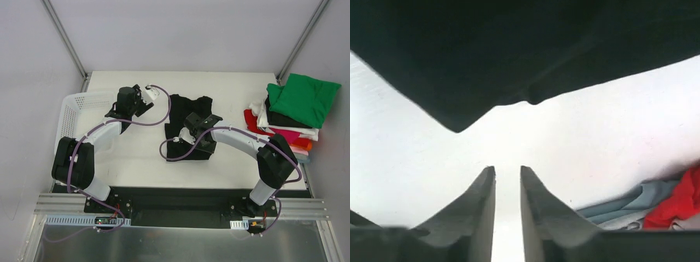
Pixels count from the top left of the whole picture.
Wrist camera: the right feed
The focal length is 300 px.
Input: By how much, and which way, is the black cloth @ <516, 17> off to the side of the gripper? Use cm.
Output: right 0.4 centimeters
Input: How far ahead, along the approach direction, is the black cloth @ <516, 17> from the gripper fingers?
A) 4.0 centimeters
B) 7.2 centimeters
Output: A
